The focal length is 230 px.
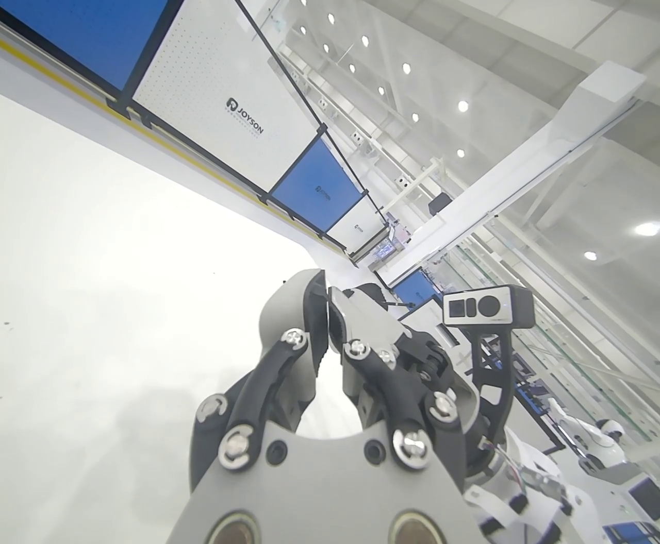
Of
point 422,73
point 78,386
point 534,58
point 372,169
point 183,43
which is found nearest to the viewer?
point 78,386

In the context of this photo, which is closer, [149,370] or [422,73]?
[149,370]

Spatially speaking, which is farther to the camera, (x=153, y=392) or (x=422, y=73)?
(x=422, y=73)

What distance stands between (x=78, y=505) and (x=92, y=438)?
3.2cm

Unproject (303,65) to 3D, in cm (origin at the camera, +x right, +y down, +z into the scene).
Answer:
(-33.7, -416.9, 462.4)

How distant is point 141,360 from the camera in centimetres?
19.2

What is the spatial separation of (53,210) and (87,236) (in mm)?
30

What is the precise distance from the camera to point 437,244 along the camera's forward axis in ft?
9.334

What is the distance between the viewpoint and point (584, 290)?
3405 mm

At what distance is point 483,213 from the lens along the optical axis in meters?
2.486

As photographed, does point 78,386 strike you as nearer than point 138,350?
Yes

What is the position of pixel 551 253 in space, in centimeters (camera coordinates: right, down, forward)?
(365.5, -30.7, 361.9)

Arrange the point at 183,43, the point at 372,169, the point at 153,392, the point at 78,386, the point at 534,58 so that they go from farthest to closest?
1. the point at 372,169
2. the point at 534,58
3. the point at 183,43
4. the point at 153,392
5. the point at 78,386

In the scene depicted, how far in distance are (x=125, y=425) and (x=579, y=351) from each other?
222.07 inches

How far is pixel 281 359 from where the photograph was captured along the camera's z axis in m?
0.082

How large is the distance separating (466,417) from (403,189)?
15.613ft

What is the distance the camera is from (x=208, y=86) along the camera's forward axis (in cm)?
129.3

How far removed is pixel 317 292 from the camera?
115 mm

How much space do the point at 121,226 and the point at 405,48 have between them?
4720mm

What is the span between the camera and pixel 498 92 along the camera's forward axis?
2.715 m

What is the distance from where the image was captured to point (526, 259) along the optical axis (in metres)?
3.797

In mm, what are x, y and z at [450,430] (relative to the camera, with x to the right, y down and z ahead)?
(36, 43, 63)

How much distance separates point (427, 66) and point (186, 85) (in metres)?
3.566
